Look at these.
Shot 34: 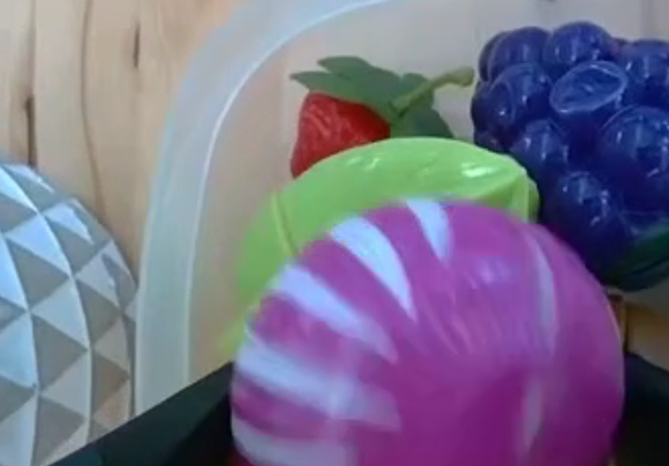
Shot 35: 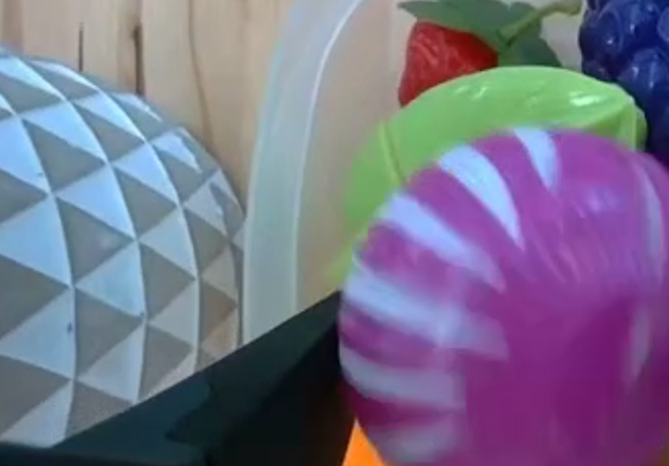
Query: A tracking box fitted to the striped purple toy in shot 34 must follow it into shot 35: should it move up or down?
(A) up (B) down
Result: (A) up
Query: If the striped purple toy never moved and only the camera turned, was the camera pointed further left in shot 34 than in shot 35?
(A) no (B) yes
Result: (A) no
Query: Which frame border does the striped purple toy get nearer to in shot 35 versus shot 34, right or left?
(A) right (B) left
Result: (A) right
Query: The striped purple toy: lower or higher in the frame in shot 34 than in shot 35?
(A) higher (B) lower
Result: (B) lower
